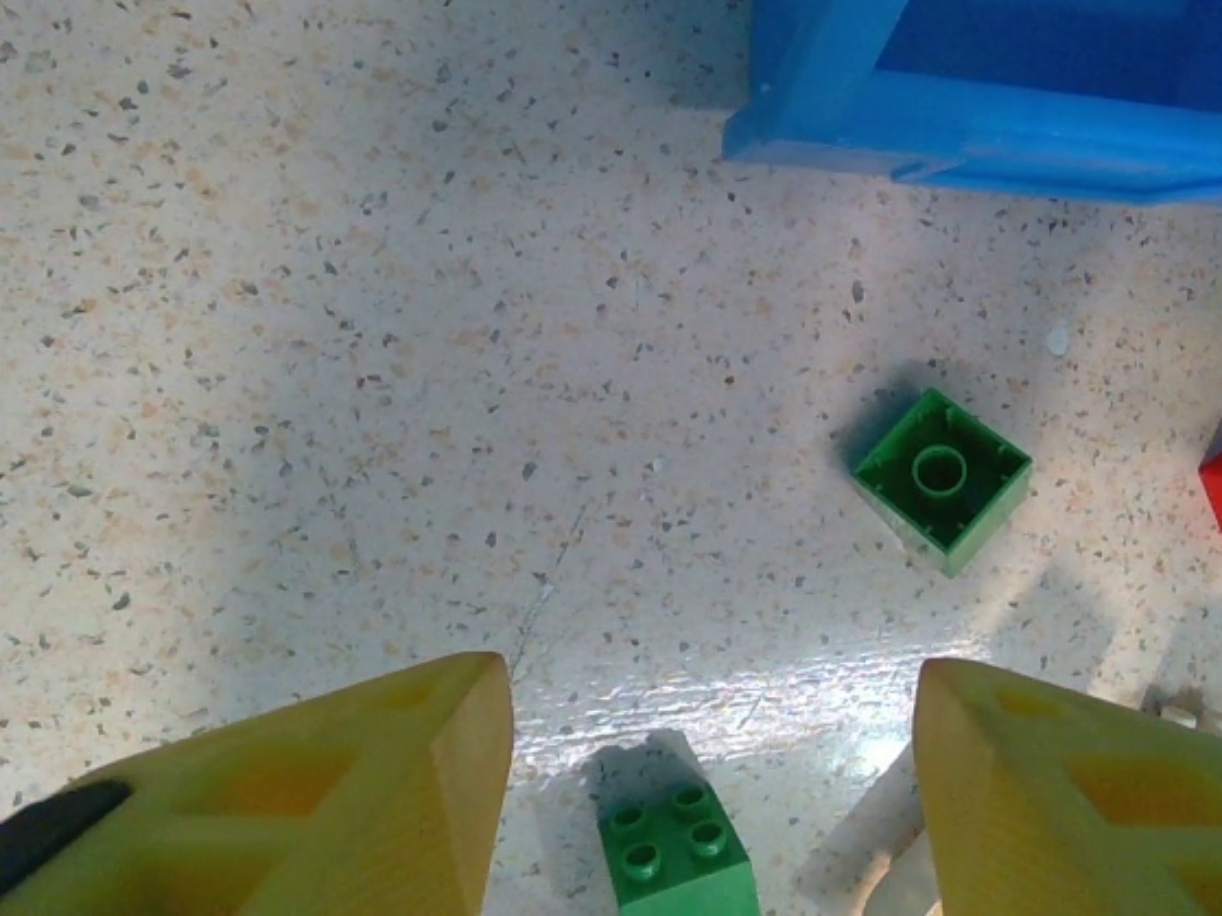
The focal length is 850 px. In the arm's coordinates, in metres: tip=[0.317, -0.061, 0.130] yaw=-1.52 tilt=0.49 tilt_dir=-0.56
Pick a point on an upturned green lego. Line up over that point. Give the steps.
Upturned green lego: at (941, 477)
Spot straight below the gripper: (570, 496)
Offset right in the image ≈ 0.090 m
Offset up in the image ≈ 0.003 m
Image right, in the arm's axes = (cos(yaw), sin(yaw)) = (cos(-1.52), sin(-1.52)) = (0.051, -0.999)
Image up, in the arm's axes = (-sin(yaw), cos(yaw)) = (0.999, 0.051)
Move = offset right × image right + offset up × image up = 0.090 × (0.051, -0.999) + 0.003 × (0.999, 0.051) = (0.008, -0.090) m
New position = tip + move = (0.317, -0.061) + (0.008, -0.090) = (0.325, -0.151) m
Distance to move = √(0.008² + (-0.090)²) = 0.090 m
Lined up before the move (within 0.02 m)? 0.090 ≥ 0.02, so no
